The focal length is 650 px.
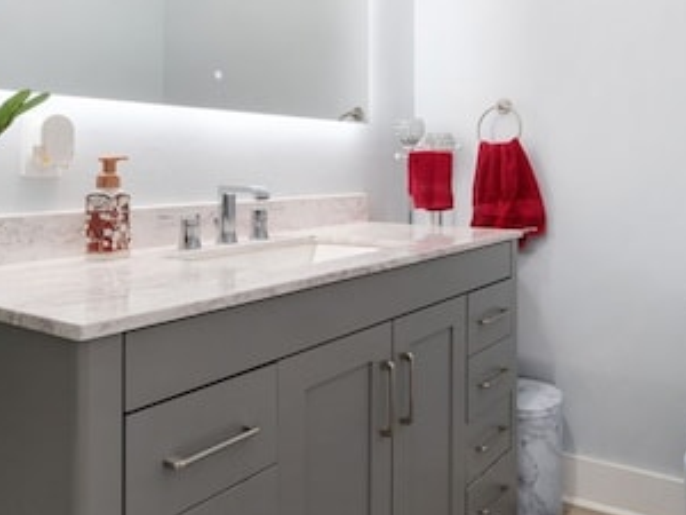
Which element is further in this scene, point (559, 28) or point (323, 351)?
point (559, 28)

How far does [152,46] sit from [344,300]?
757mm

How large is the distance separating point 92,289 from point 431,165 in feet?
3.95

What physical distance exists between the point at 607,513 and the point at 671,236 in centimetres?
88

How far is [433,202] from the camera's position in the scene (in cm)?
202

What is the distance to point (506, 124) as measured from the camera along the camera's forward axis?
2.08 metres

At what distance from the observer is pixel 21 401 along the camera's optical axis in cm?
94

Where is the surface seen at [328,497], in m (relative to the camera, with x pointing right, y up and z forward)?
(-0.02, -0.41, 1.21)

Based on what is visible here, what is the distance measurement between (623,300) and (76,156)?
1.52 m

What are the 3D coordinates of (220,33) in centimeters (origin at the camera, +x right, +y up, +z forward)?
(-30, 57, 164)

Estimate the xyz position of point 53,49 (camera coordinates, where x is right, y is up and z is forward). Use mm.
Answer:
(-557, 415, 1341)

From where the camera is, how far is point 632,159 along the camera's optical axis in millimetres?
1841

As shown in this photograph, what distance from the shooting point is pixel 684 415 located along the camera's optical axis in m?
1.85

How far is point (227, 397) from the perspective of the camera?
102 cm

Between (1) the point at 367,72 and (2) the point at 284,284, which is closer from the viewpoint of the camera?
(2) the point at 284,284

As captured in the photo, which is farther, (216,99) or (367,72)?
(367,72)

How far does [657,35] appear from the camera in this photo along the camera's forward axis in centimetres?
175

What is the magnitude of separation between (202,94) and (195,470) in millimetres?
933

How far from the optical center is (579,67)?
1.90 metres

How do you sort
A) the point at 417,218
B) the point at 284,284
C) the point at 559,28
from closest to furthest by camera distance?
the point at 284,284 → the point at 559,28 → the point at 417,218

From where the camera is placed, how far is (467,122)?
216 cm

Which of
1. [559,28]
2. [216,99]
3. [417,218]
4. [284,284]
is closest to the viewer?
[284,284]

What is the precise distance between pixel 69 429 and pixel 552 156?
159 centimetres
